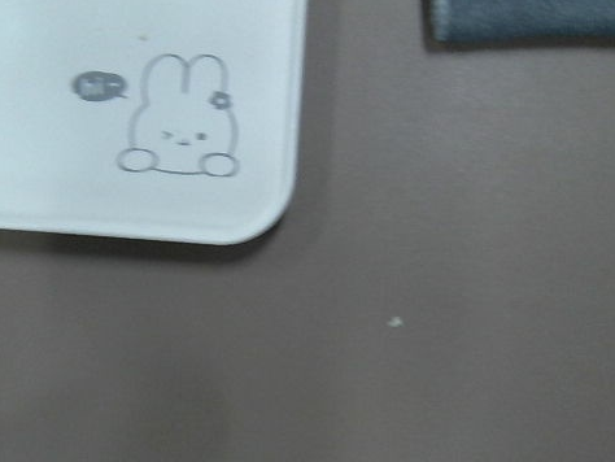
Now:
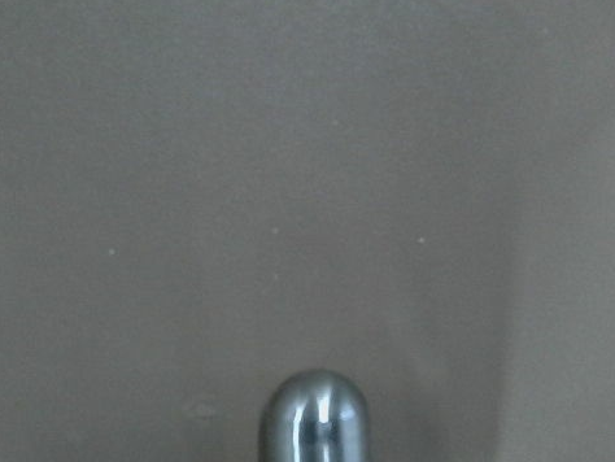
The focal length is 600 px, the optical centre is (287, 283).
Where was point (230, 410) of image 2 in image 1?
out of view
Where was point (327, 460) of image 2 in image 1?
out of view
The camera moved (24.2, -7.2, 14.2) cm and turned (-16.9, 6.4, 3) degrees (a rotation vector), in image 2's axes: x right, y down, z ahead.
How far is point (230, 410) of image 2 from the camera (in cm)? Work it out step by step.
Match in image 1: out of view, so can't triangulate
Depth by eye: about 15.3 cm
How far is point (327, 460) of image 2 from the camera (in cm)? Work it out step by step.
Match in image 1: out of view, so can't triangulate
Depth by eye: about 13.7 cm
